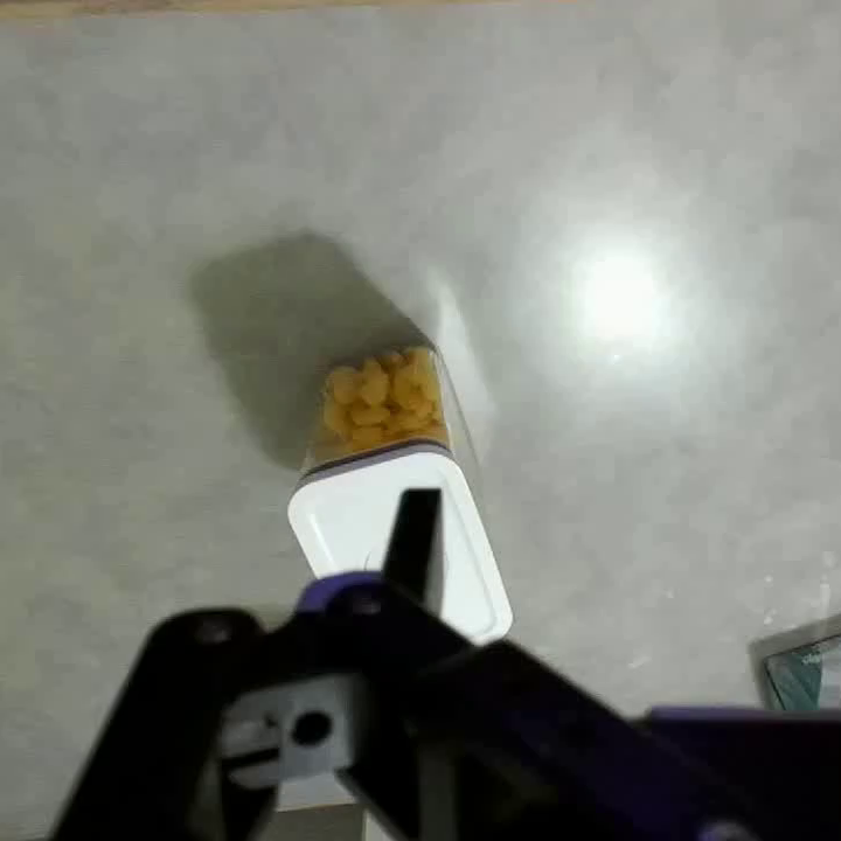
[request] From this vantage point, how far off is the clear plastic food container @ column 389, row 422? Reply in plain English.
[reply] In camera coordinates, the clear plastic food container @ column 389, row 422 has a depth of 0.548m.
